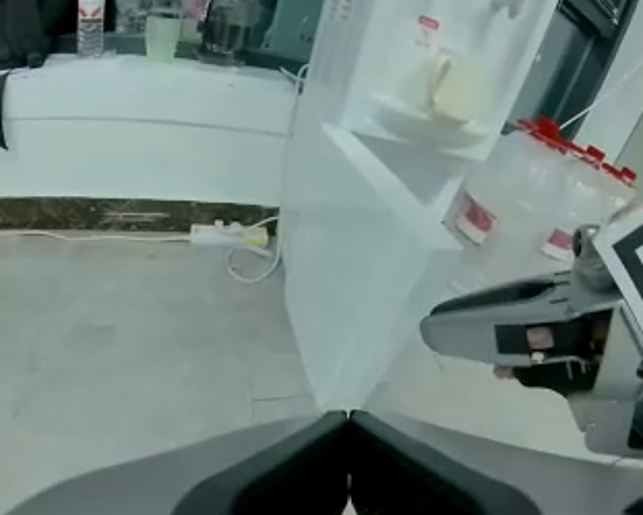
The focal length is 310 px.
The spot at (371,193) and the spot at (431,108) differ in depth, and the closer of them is the spot at (371,193).
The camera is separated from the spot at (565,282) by 0.172 metres.
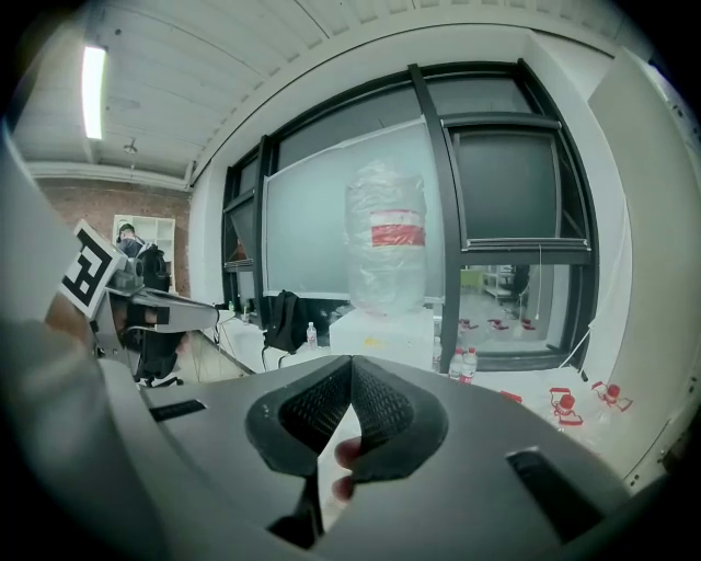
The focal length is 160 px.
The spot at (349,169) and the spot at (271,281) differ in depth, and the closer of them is the spot at (349,169).
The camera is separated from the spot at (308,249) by 1.335 metres.
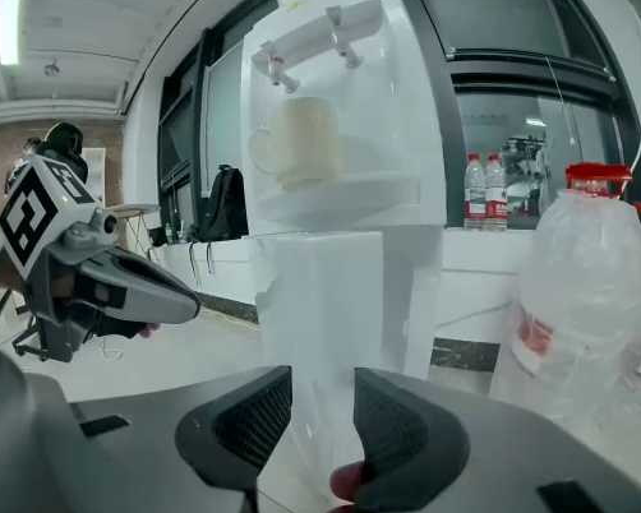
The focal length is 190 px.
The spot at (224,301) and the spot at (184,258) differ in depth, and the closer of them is the spot at (224,301).
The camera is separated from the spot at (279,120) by 0.199 metres.
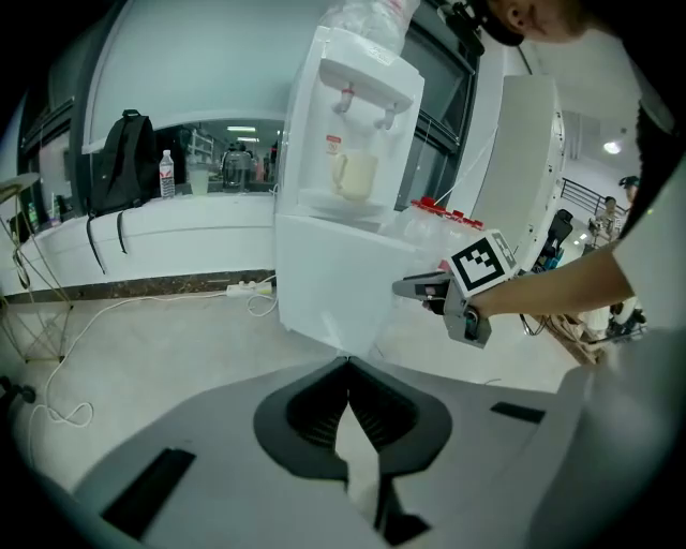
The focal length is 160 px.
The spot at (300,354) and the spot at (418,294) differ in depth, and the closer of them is the spot at (418,294).
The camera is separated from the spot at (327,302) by 0.389 metres.
